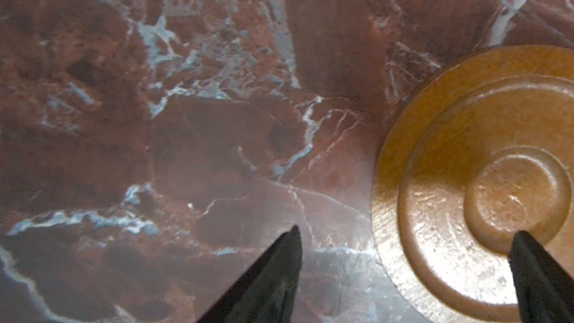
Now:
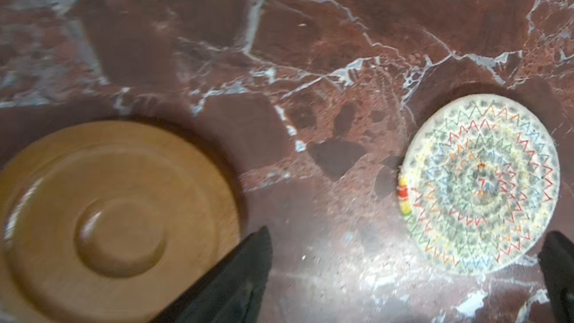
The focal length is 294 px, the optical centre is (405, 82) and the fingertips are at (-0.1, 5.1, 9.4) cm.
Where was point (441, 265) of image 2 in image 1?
out of view
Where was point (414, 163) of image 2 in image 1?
out of view
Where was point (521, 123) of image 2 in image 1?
out of view
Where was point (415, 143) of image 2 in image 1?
out of view
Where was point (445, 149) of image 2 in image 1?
out of view
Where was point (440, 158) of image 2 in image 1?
out of view
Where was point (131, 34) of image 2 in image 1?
[341, 27]
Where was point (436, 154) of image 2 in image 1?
out of view
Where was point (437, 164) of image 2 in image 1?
out of view
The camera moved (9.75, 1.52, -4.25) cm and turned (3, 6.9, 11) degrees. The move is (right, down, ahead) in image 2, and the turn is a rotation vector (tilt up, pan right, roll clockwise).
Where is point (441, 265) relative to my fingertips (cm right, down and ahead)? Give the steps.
Same point in image 1: out of view, so can't triangulate
Estimated depth: about 17.9 cm
Right of the camera: about 2.2 cm
Down from the camera: about 10.5 cm
Offset = (right, down, depth) - fingertips = (2.2, 10.5, 17.9) - (-0.1, 5.1, 9.4) = (2.3, 5.4, 8.5) cm
If I closed now, would that point be between the fingertips? no
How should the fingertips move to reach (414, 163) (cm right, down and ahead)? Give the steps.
Same point in image 1: out of view, so can't triangulate
Estimated depth: about 16.9 cm
Right of the camera: about 0.5 cm
Down from the camera: about 4.4 cm
Offset = (right, down, depth) - fingertips = (0.5, 4.4, 16.9) - (-0.1, 5.1, 9.4) = (0.6, -0.7, 7.5) cm
If I closed now, would that point be between the fingertips? no
